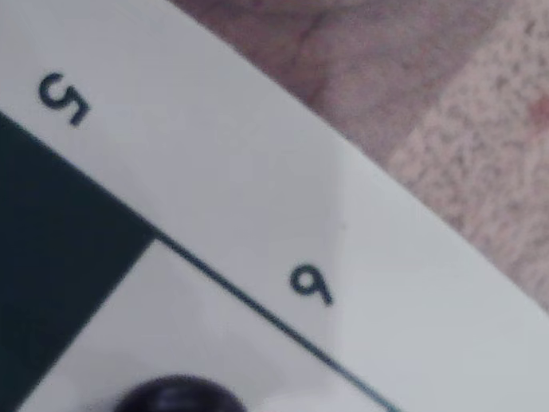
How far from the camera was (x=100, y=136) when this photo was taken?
0.11 m

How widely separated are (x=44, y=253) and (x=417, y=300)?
0.147 feet

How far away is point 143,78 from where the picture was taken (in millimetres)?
110

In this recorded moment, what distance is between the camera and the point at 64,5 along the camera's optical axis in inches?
4.23

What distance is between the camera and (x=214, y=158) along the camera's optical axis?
112 millimetres

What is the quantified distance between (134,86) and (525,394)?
6.3cm

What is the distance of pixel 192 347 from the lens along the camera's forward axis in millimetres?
116

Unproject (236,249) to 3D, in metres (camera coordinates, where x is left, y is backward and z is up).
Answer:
(0.004, -0.114, -0.005)

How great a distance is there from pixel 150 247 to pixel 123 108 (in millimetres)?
16

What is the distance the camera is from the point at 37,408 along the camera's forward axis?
0.379 feet

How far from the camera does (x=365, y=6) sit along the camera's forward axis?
0.11 meters

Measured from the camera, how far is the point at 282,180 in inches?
4.46

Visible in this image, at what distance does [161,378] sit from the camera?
116mm

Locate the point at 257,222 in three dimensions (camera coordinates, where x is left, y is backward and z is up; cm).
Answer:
(0.2, -11.4, -0.2)

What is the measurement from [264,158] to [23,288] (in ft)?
0.10

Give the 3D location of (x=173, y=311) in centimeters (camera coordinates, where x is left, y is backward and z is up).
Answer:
(1.2, -11.5, -1.2)

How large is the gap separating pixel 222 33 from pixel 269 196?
1.9 cm
